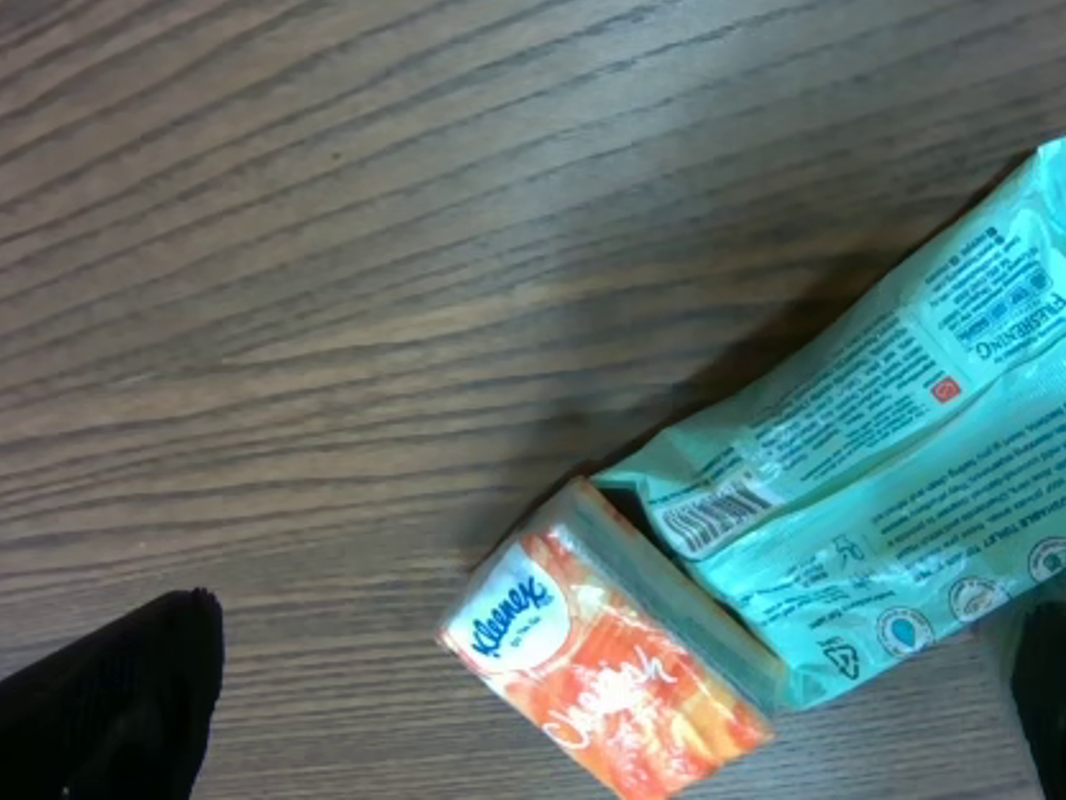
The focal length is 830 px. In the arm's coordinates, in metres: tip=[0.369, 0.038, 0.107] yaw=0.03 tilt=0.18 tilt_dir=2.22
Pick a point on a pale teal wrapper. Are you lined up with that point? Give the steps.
Pale teal wrapper: at (993, 420)
Spot straight below the gripper: (677, 352)
Offset right in the image ≈ 0.067 m
Offset up in the image ≈ -0.004 m
Image right, in the arm's axes = (cos(yaw), sin(yaw)) = (cos(0.03), sin(0.03)) = (1.000, 0.030)
Image up, in the arm's axes = (-sin(yaw), cos(yaw)) = (-0.030, 1.000)
Move = offset right * image right + offset up * image up = 0.067 * (1.000, 0.030) + (-0.004) * (-0.030, 1.000) = (0.067, -0.002) m
New position = tip + move = (0.369, 0.038) + (0.067, -0.002) = (0.436, 0.036) m
Length of the move = sqrt(0.067^2 + (-0.002)^2) = 0.067 m
Lined up (within 0.02 m)? 0.067 >= 0.02, so no
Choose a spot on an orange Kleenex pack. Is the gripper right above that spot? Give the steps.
Orange Kleenex pack: at (589, 632)
Spot straight below the gripper: (677, 352)
Offset right in the image ≈ -0.018 m
Offset up in the image ≈ -0.059 m
Image right, in the arm's axes = (cos(yaw), sin(yaw)) = (cos(0.03), sin(0.03)) = (1.000, 0.030)
Image up, in the arm's axes = (-sin(yaw), cos(yaw)) = (-0.030, 1.000)
Move = offset right * image right + offset up * image up = -0.018 * (1.000, 0.030) + (-0.059) * (-0.030, 1.000) = (-0.016, -0.060) m
New position = tip + move = (0.369, 0.038) + (-0.016, -0.060) = (0.353, -0.022) m
Length of the move = sqrt((-0.016)^2 + (-0.060)^2) = 0.062 m
Lined up (within 0.02 m)? 0.062 >= 0.02, so no
